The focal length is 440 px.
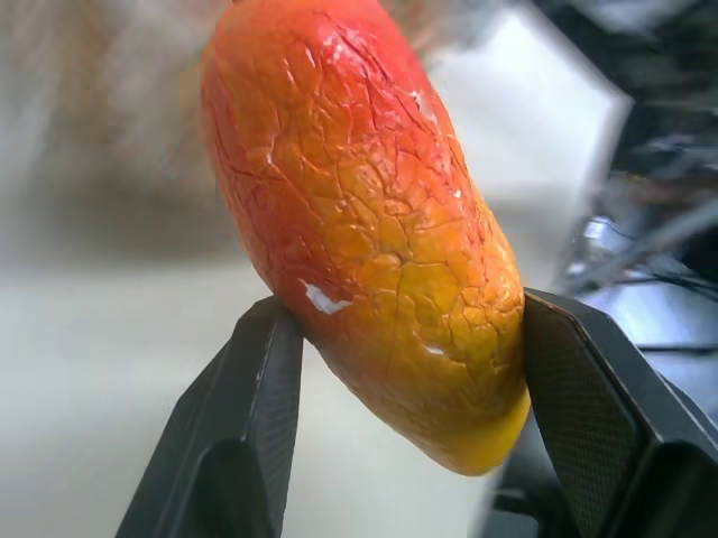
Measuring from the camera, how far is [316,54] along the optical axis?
6.9 centimetres

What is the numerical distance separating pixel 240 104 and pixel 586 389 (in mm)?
70

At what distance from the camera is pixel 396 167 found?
0.072 m

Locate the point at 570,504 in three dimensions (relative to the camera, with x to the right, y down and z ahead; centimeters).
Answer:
(3.4, 3.8, 7.0)

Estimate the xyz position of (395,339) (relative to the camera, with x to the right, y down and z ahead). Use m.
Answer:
(0.006, 0.011, 0.074)

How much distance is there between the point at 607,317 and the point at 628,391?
1.7 centimetres

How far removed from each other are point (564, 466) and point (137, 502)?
0.064 m

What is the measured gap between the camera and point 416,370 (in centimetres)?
7.5

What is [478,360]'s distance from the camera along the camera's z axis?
7.7 centimetres

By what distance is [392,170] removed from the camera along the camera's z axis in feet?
0.236

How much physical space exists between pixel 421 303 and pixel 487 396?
0.023m

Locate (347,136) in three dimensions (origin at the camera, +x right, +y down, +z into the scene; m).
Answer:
(-0.002, -0.021, 0.070)

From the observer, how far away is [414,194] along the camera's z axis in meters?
0.073

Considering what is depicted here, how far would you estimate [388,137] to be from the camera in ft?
0.236

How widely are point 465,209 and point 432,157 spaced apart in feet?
0.034

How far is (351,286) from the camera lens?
72 mm

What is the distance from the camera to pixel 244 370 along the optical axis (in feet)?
0.214

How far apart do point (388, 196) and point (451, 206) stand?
1.1 centimetres
